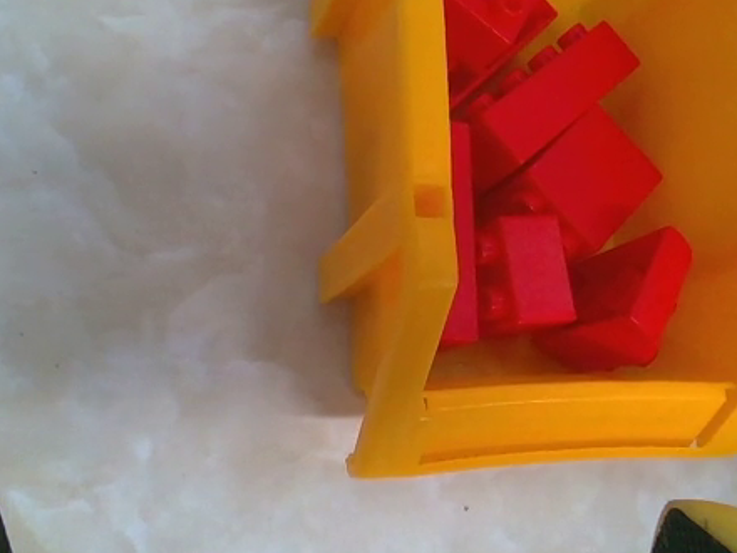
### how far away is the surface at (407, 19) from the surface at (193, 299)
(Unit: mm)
98 mm

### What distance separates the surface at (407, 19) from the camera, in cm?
14.1 cm

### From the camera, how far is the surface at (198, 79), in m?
0.208 m

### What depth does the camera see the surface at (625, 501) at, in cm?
22.1 cm

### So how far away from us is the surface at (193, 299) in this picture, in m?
0.190 m

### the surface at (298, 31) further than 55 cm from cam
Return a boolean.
false

